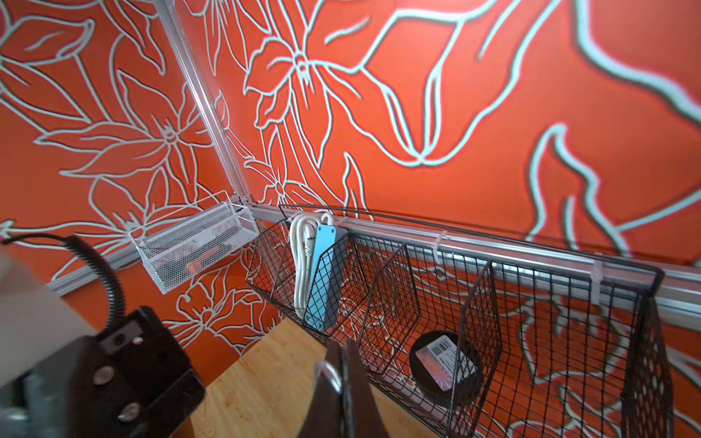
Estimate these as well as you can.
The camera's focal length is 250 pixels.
Query: With axes x right, y down, z forward, give the vector in centimetres that goes from the camera to the blue power strip.
Result: (-2.5, 8.4, 39.2)
Query: Give the position of the sticker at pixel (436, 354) in the camera frame (x right, y down, z forward), in centimetres.
Result: (11.7, 16.5, 30.6)
